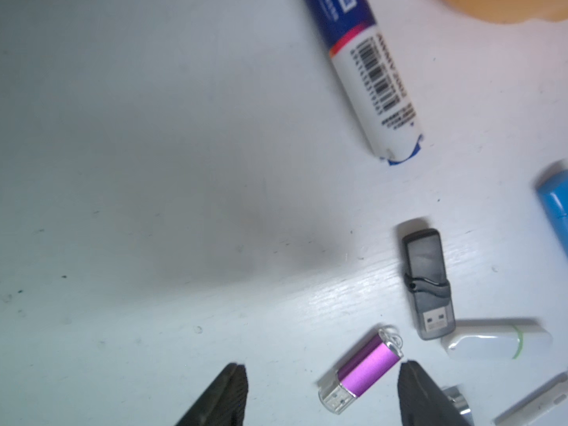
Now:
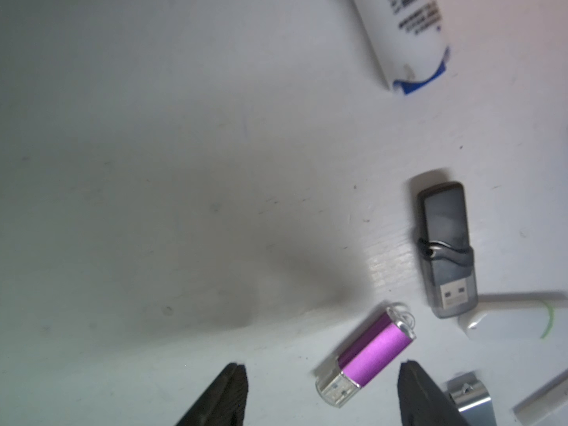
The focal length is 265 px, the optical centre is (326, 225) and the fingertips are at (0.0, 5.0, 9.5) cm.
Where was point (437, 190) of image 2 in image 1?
[418, 236]
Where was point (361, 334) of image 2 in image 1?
[357, 352]
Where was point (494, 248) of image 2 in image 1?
[470, 281]
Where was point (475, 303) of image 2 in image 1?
[454, 327]
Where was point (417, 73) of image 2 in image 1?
[397, 155]
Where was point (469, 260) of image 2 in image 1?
[447, 292]
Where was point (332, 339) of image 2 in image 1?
[333, 355]
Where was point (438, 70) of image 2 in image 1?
[415, 150]
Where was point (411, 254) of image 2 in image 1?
[399, 285]
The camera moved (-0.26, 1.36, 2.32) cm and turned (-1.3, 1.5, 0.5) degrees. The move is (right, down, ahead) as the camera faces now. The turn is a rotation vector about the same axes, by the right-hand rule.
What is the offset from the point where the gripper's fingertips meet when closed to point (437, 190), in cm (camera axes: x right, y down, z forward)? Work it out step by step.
Same point in image 1: (418, 236)
Lens distortion: small
Corrected for the turn = (418, 236) rotated by (1.3, -1.5, -0.5) degrees = (410, 229)
Parallax in y = 229 - 190 = 39 px
Pixels from centre = 229 - 225 = 4 px
Depth = (focal length * move down - pixels from centre * move ahead) / parallax = (265 * 1.36 - 4 * 2.32) / 39 = (360.4 - 9.28) / 39 = 351.12 / 39 = 9.0 cm
Right of the camera = (x - centre x) * depth / focal length = (437 - 326) * 9.0 / 265 = 3.8 cm
Down from the camera = (y - centre y) * depth / focal length = (190 - 225) * 9.0 / 265 = -1.2 cm
From the fingertips = (right, down, depth) - fingertips = (3.8, -1.2, 9.0) - (0.0, 5.0, 9.5) = (3.8, -6.2, -0.5) cm
Would closing now pinch that exact spot? no
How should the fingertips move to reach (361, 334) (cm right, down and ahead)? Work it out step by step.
Same point in image 1: (357, 352)
Lens distortion: small
Corrected for the turn = (357, 352) rotated by (1.3, -1.5, -0.5) degrees = (351, 344)
Parallax in x = 351 - 361 = -10 px
Pixels from centre = 351 - 326 = 25 px
Depth = (focal length * move right - pixels from centre * move ahead) / parallax = (265 * (-0.26) - 25 * 2.32) / (-10) = (-68.9 - 58) / (-10) = -126.9 / (-10) = 12.7 cm
Right of the camera ≈ 1.7 cm
Down from the camera ≈ 4.9 cm
From the fingertips = (right, down, depth) - fingertips = (1.7, 4.9, 12.7) - (0.0, 5.0, 9.5) = (1.7, -0.1, 3.2) cm
Would closing now pinch that exact spot? no
